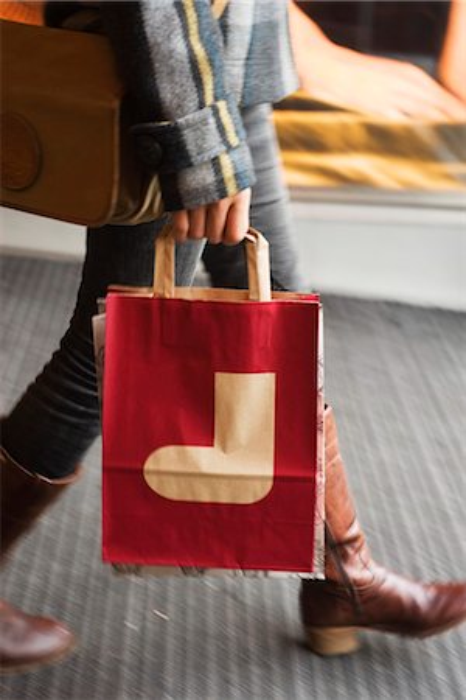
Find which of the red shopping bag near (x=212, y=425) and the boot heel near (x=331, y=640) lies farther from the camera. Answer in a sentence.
Of the red shopping bag near (x=212, y=425) and the boot heel near (x=331, y=640), the one sitting further away is the boot heel.
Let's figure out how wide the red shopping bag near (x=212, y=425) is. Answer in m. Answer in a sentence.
Width-wise, the red shopping bag near (x=212, y=425) comes in at 0.2 meters.
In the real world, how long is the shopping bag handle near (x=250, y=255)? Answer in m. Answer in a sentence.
Lengthwise, the shopping bag handle near (x=250, y=255) comes in at around 0.1 meters.
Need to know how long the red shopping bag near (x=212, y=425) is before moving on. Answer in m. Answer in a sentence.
The physical length of the red shopping bag near (x=212, y=425) comes to roughly 0.3 meters.
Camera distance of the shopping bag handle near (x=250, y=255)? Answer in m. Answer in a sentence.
The depth of the shopping bag handle near (x=250, y=255) is 1.6 meters.
